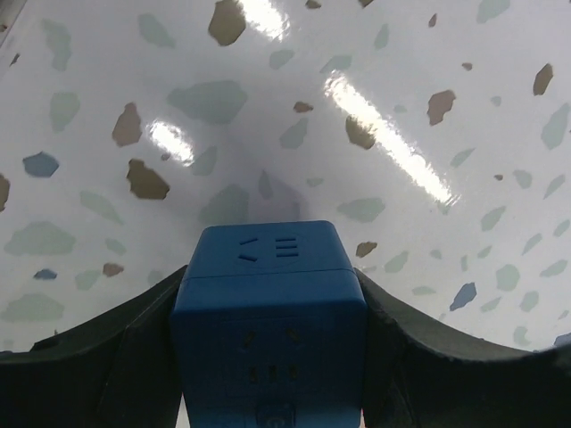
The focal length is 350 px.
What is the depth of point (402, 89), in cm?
16.1
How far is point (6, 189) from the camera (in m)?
0.164
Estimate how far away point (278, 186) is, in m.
0.174
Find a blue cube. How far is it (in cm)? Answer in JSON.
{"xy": [268, 318], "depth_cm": 9.8}
